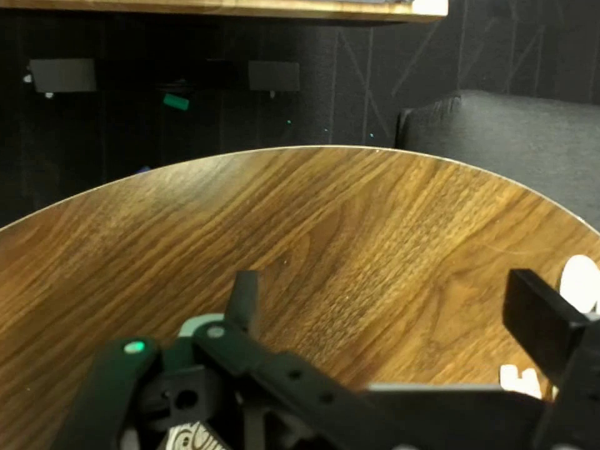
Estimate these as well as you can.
The point at (312, 101) has a depth from the camera of 47.0 in.
From where the picture was taken, the point at (259, 345) is about 4.3 in away.
Seen from the camera, of the point at (104, 180) and the point at (489, 59) the further one is the point at (489, 59).
